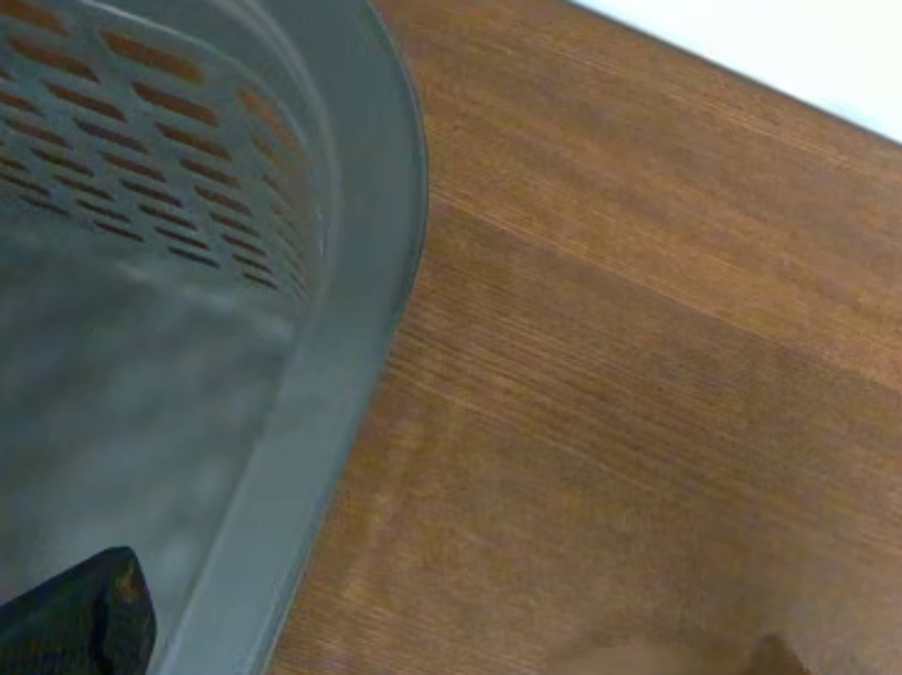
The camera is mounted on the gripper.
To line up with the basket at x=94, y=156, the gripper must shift left.
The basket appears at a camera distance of 0.289 m.
